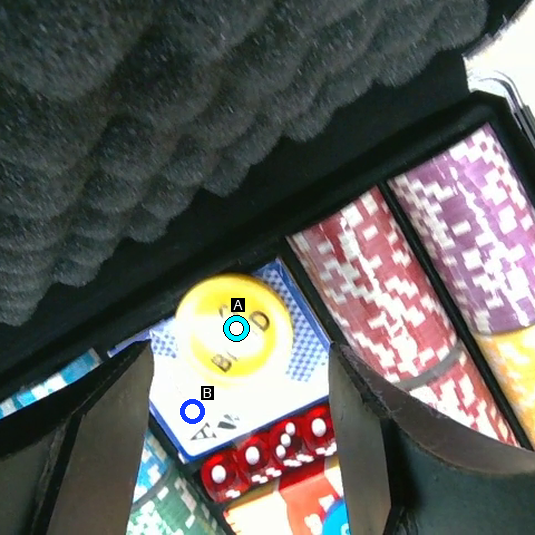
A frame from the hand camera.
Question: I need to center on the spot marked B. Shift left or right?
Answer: Left

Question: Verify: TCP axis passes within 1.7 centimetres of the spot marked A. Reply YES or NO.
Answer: NO

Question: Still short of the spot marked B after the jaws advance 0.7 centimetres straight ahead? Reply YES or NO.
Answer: YES

